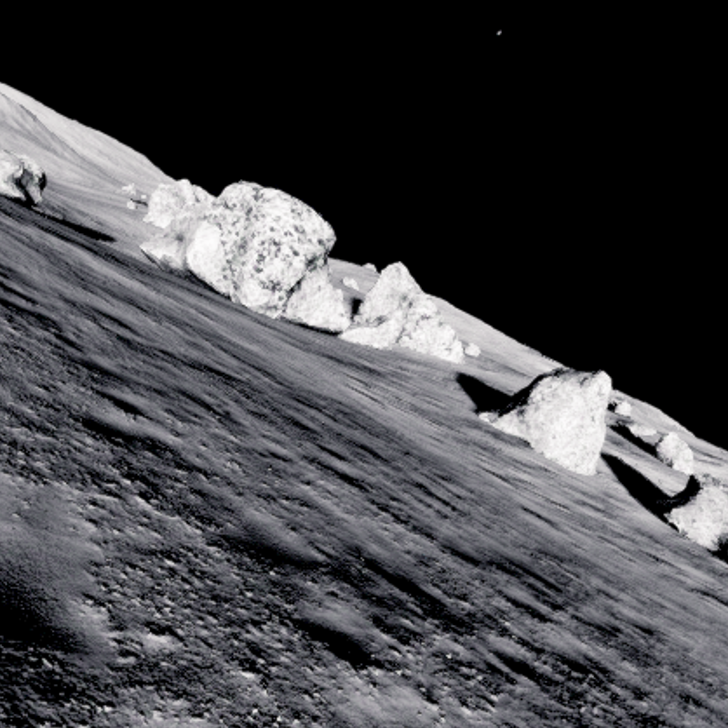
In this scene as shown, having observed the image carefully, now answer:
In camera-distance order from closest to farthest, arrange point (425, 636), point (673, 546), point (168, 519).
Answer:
point (168, 519), point (425, 636), point (673, 546)

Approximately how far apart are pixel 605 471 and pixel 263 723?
28934 millimetres

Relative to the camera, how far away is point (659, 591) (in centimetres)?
1307

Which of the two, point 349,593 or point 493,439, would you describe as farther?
point 493,439

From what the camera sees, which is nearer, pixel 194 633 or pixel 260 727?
pixel 260 727

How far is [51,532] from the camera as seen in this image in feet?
12.0

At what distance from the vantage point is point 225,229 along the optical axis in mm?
33684

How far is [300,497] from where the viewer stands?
6930 mm

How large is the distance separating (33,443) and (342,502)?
4.00 m

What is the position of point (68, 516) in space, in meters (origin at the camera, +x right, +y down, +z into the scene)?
(-2.09, 1.08, 3.94)

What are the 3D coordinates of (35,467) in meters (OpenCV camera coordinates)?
(-2.56, 0.81, 4.34)

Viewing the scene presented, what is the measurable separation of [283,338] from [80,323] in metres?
15.4

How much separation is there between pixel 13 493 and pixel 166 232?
3874cm

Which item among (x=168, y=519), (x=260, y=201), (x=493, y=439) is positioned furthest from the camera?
(x=260, y=201)

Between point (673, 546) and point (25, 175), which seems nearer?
point (673, 546)

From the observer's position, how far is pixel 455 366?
46.4 metres

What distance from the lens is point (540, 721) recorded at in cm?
467

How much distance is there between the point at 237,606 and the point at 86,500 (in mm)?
1438

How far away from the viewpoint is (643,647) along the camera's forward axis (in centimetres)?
853

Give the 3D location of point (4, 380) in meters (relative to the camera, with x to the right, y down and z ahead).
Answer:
(-3.65, 0.17, 5.66)

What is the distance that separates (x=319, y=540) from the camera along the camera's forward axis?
19.5ft

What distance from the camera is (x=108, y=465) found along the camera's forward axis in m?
5.03

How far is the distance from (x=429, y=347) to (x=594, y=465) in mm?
24613
